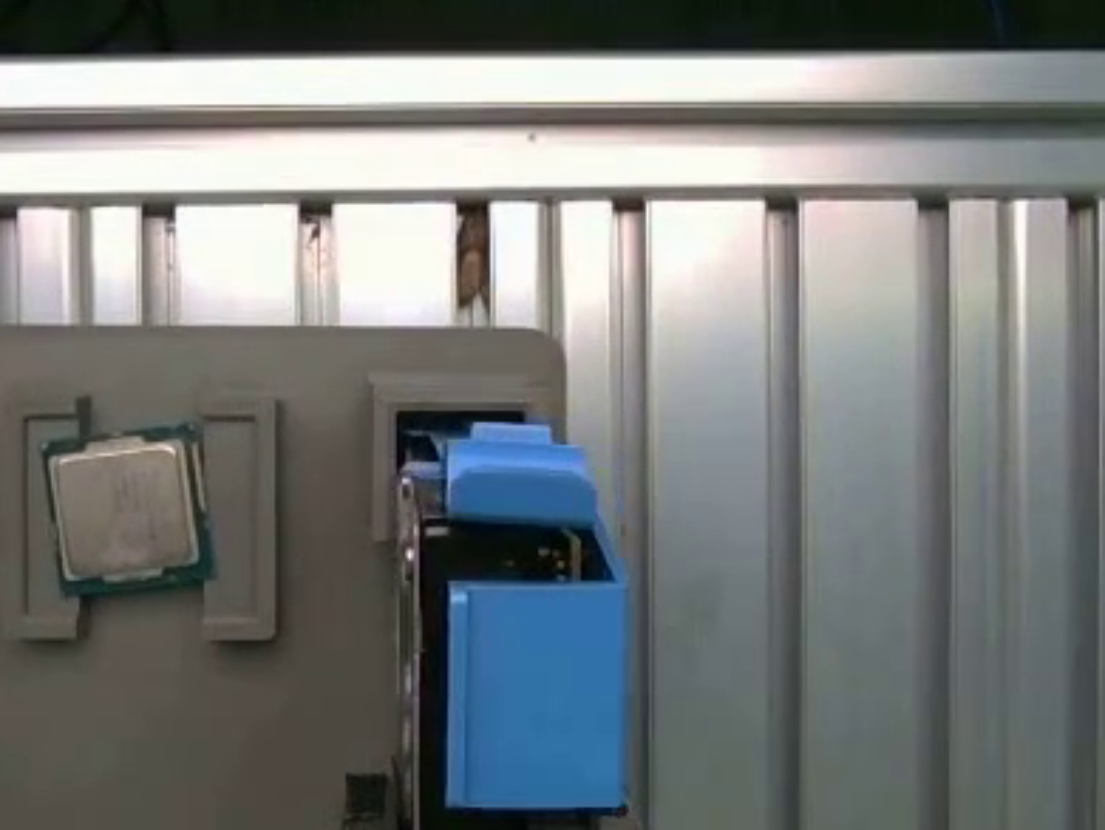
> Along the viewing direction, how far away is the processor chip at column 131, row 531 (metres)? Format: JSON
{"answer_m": 0.265}
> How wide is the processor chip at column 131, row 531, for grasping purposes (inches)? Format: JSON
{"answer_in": 1.4}
